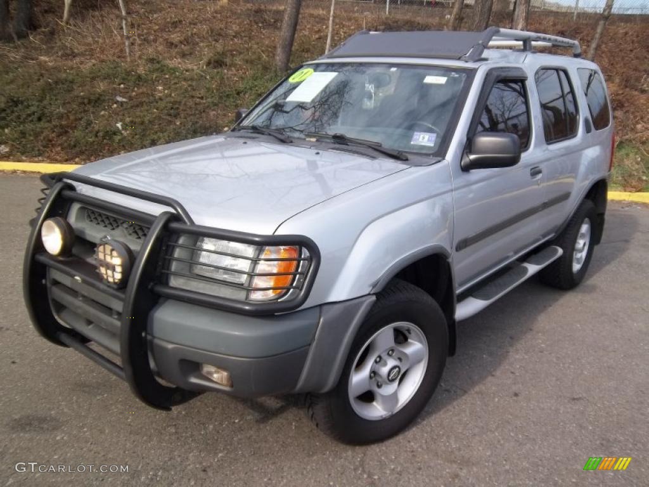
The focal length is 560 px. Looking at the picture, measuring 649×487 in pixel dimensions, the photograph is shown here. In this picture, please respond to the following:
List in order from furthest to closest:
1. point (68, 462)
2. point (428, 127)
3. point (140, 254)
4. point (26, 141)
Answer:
point (26, 141), point (428, 127), point (68, 462), point (140, 254)

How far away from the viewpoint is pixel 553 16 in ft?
57.1

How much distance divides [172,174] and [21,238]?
3598 mm

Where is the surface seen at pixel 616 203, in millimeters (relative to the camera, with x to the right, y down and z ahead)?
(4434, -601, 8523)

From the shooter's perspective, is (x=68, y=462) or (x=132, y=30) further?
(x=132, y=30)

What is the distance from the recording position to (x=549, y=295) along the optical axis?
4.95m

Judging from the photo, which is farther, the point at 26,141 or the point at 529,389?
the point at 26,141

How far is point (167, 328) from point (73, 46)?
12937mm

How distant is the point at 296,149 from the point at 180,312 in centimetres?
136

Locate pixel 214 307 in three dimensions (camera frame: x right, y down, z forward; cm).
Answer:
(-43, 25, 220)

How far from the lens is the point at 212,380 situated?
231cm

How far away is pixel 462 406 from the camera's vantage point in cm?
321

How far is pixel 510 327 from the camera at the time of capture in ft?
14.0

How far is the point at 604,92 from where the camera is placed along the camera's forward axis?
5.29 m

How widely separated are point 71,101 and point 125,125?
139 cm

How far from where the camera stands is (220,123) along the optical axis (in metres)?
10.5

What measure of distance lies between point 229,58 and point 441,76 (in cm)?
1033

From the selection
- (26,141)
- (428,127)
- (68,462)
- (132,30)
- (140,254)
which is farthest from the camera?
(132,30)

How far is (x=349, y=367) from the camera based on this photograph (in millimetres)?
2514

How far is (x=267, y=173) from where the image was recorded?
2.79 metres

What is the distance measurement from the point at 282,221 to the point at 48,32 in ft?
46.7

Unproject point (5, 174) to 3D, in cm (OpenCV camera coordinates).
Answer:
(-476, -104, 839)

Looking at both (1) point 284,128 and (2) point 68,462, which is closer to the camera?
(2) point 68,462
